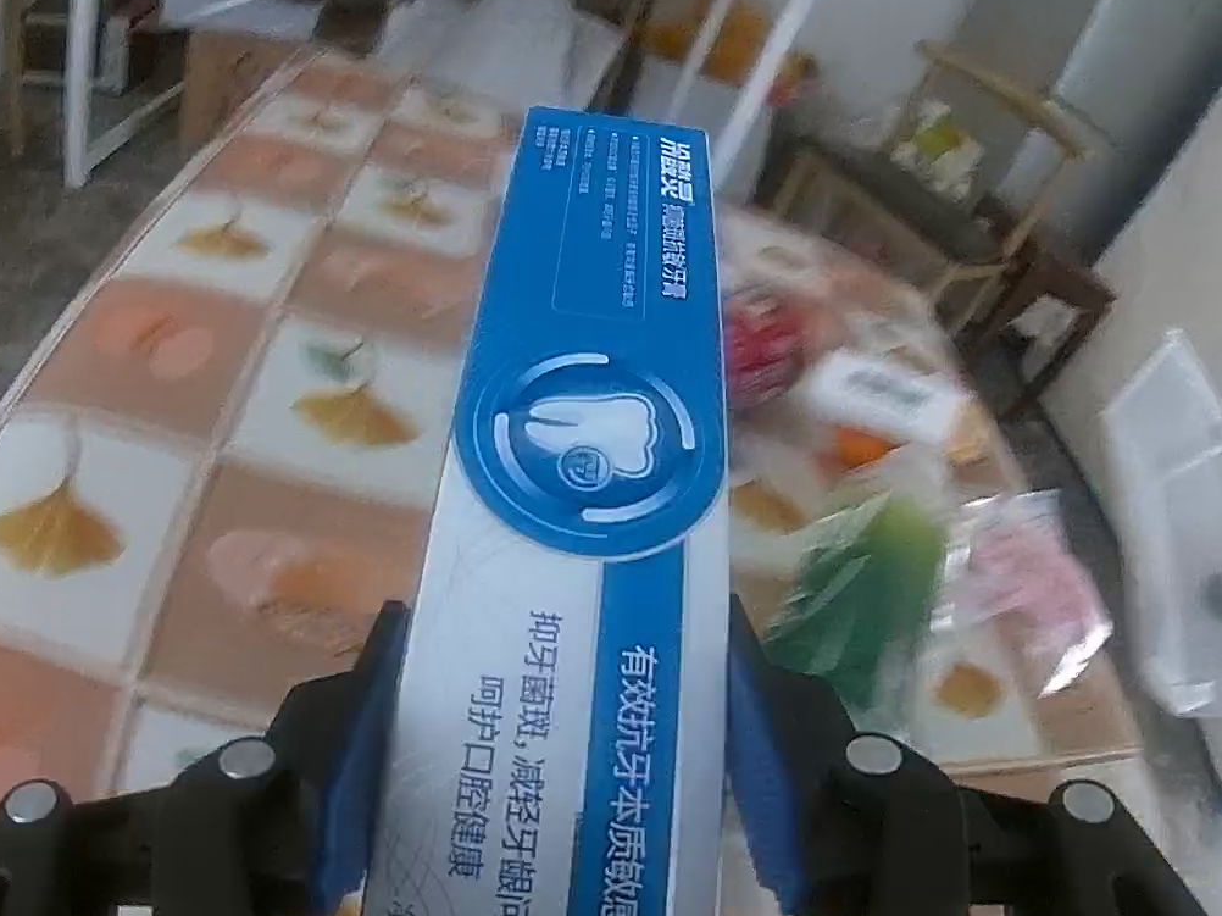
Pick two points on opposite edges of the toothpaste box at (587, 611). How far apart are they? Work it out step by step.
True size ≈ 4.7 cm
Opposite edges: (416, 595), (728, 625)
Apparent size = sqrt((728 - 416)^2 + (625 - 595)^2) = 313 px
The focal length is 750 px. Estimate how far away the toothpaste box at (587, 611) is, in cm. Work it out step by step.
Distance = focal length * true size / apparent size = 750 * 4.7 / 313 = 11.3 cm
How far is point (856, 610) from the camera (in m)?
0.23
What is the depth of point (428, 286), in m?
0.40
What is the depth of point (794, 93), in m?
1.93
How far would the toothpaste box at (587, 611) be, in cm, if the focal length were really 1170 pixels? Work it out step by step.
Distance = focal length * true size / apparent size = 1170 * 4.7 / 313 = 17.6 cm
